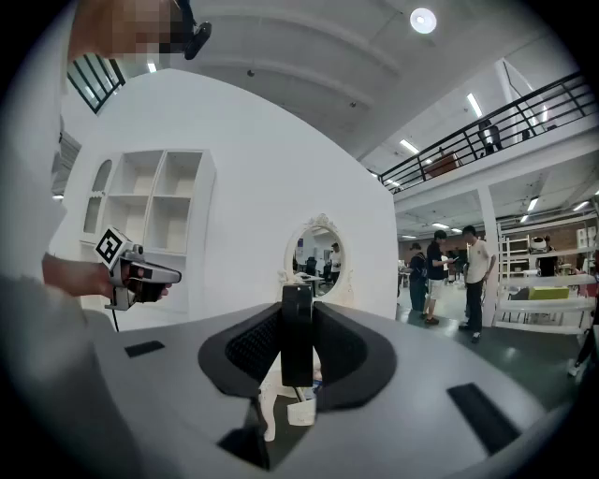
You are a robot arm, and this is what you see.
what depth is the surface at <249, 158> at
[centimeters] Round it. 100 centimeters
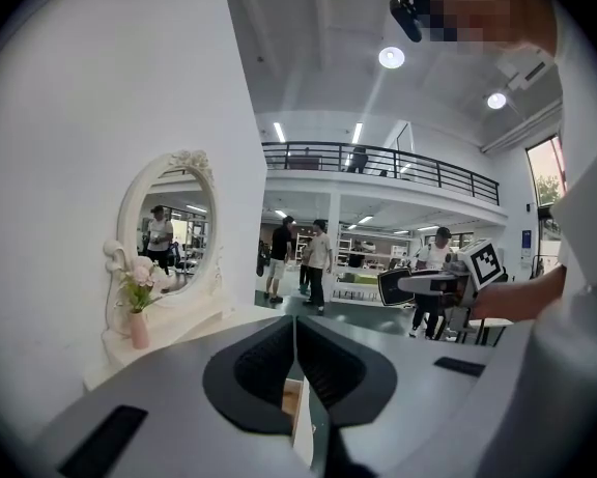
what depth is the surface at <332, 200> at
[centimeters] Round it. 315 centimeters
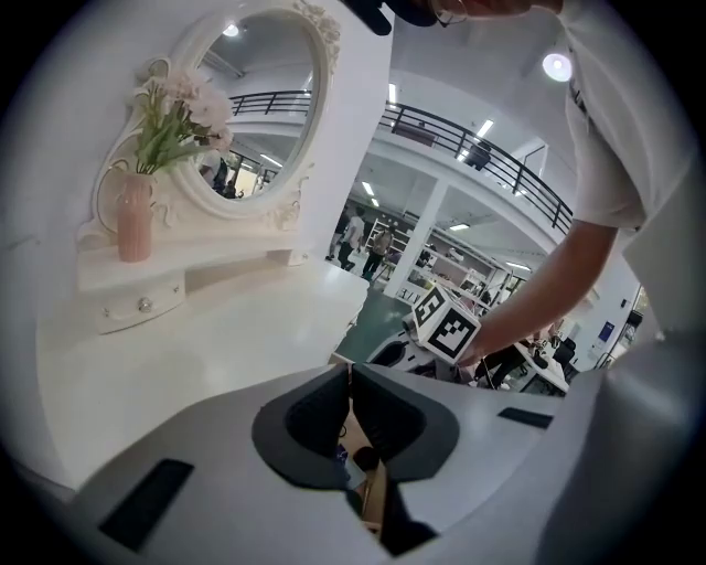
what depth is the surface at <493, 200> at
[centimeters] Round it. 222 centimeters
